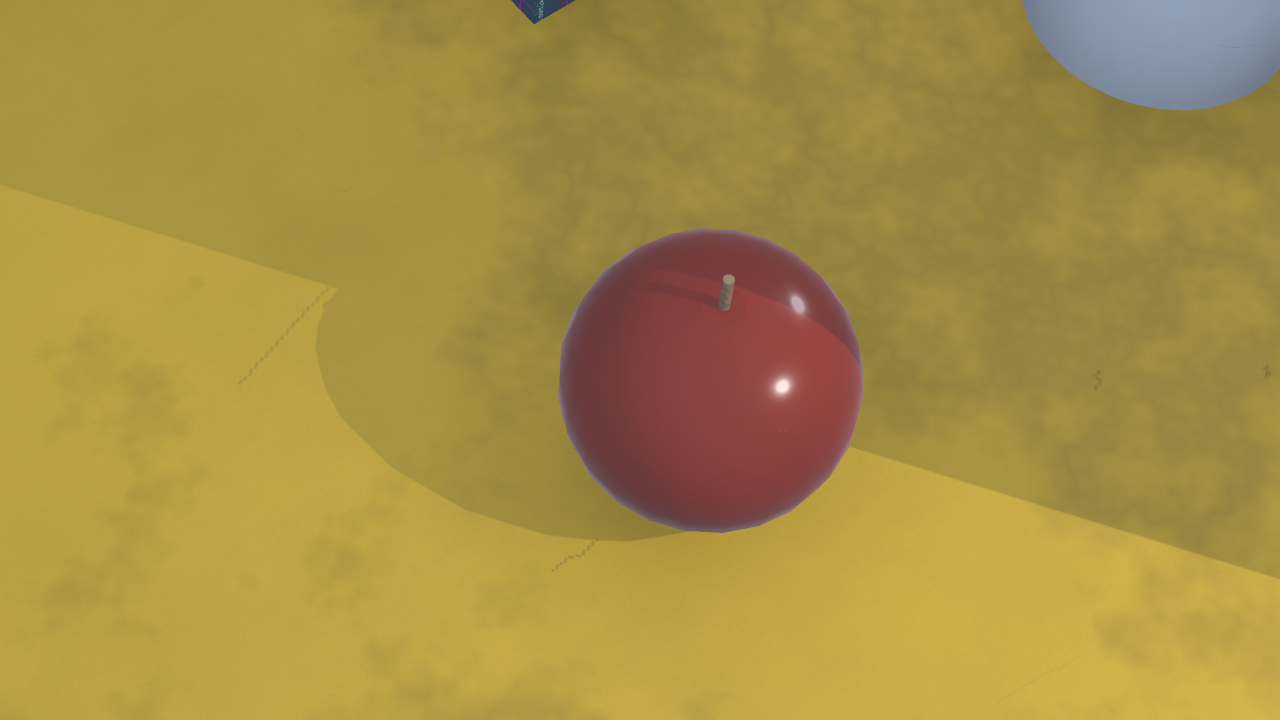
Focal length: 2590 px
From where the picture was taken, the surface at (x=633, y=313) is about 54 cm away.
The image puts the surface at (x=660, y=227) at a depth of 62 cm.
The surface at (x=774, y=523) sits 58 cm from the camera.
The estimated depth of the surface at (x=821, y=470) from the camera is 55 cm.
The surface at (x=889, y=41) is at a depth of 66 cm.
In the real scene, the surface at (x=633, y=313) and the surface at (x=660, y=227) are separated by 8 cm, point to point.
The distance from the camera to the surface at (x=1173, y=48) is 63 cm.
The distance from the camera to the surface at (x=874, y=182) is 63 cm.
